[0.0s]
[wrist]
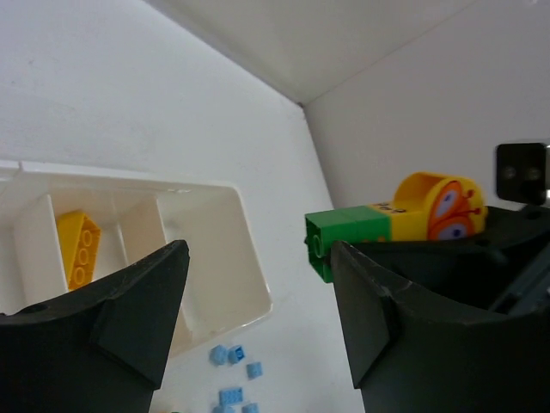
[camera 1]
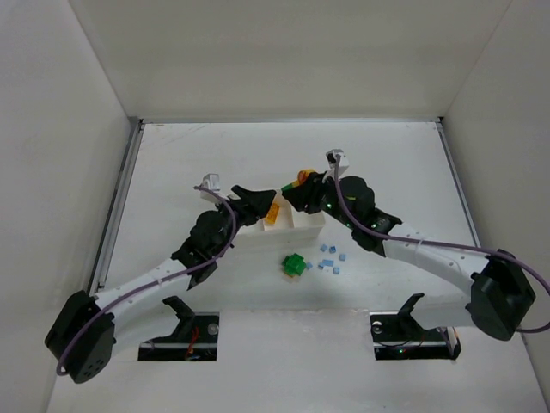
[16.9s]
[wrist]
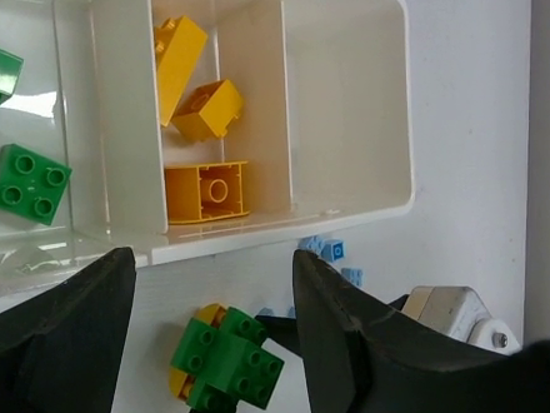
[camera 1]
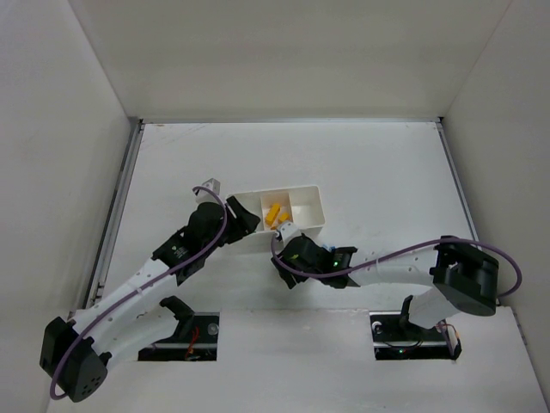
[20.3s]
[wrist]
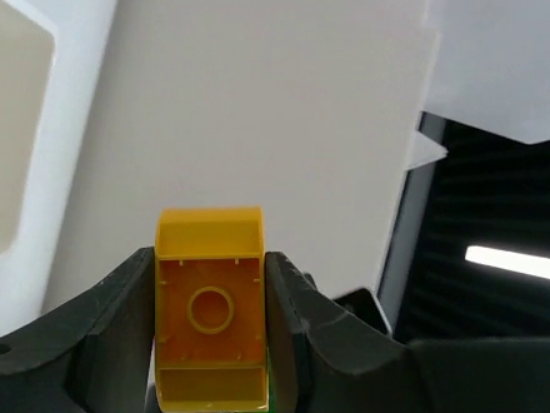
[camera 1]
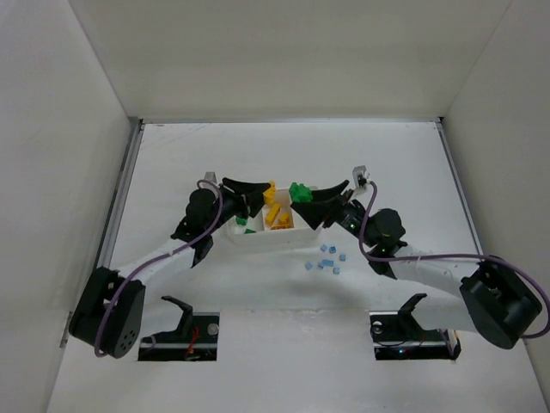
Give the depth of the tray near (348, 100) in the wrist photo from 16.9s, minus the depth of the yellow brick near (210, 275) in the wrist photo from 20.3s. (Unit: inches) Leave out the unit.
8.2

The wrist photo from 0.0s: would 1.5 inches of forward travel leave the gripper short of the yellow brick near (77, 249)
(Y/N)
Y

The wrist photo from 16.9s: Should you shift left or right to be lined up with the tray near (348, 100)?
right

